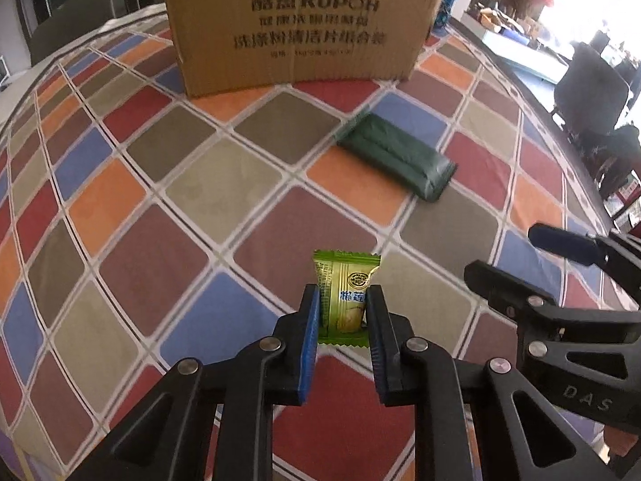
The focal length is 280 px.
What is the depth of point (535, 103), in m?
0.32
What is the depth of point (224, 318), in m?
0.14
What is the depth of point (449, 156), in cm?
22.0
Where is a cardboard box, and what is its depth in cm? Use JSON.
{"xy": [301, 14], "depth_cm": 16.8}
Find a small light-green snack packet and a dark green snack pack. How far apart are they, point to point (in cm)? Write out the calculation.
Small light-green snack packet: pixel (346, 290), depth ≈ 11.6 cm
Dark green snack pack: pixel (397, 152), depth ≈ 19.5 cm
Gap in the image plane ≈ 9.0 cm
Depth gap = 19.5 − 11.6 = 7.9 cm
Straight-line distance = √(gap in the image plane² + depth gap²) = √(9.0² + 7.9²) = 12.0 cm
